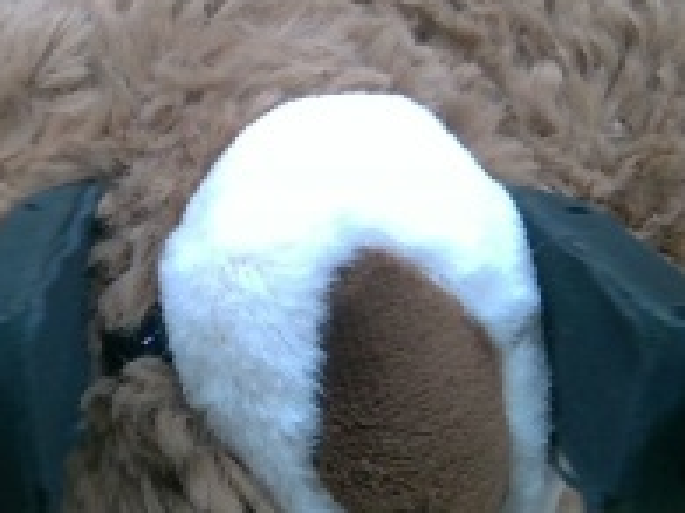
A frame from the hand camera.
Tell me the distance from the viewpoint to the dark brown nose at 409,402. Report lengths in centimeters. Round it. 8 cm.
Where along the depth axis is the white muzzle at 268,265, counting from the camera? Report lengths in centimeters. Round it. Depth: 9 cm.
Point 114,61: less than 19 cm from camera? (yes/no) Yes.
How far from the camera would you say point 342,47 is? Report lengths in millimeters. Its depth is about 121 mm.
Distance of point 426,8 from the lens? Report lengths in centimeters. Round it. Point 426,8 sits about 14 cm away.
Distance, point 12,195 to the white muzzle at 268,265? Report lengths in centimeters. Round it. That's roughly 3 cm.
